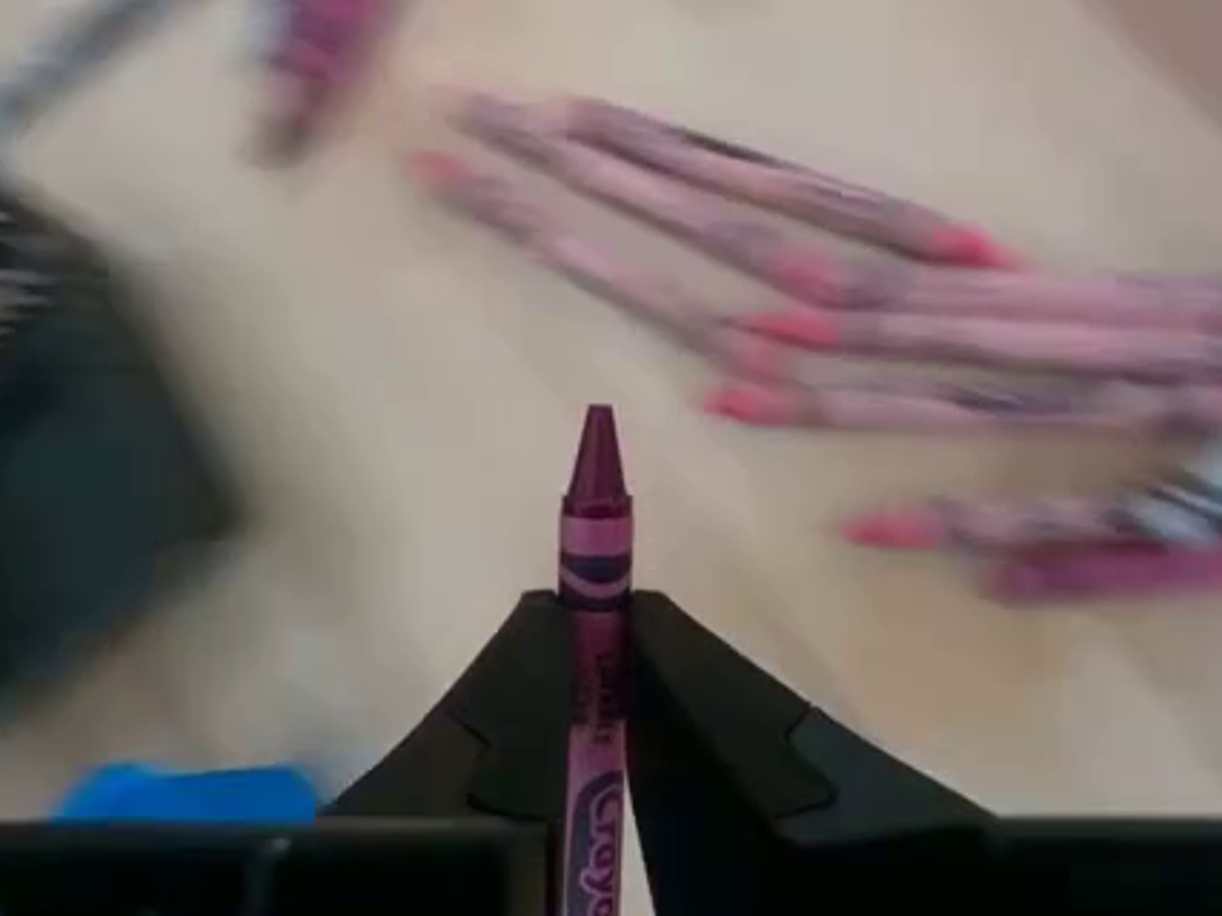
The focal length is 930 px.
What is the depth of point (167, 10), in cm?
23.9
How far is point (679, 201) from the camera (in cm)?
18.7
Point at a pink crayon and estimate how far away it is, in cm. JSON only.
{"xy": [1146, 356], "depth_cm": 15.5}
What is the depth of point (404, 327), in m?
0.213
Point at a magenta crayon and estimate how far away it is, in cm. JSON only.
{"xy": [728, 170], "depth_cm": 18.3}
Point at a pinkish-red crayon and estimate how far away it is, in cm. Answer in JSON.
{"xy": [1108, 405], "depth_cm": 15.8}
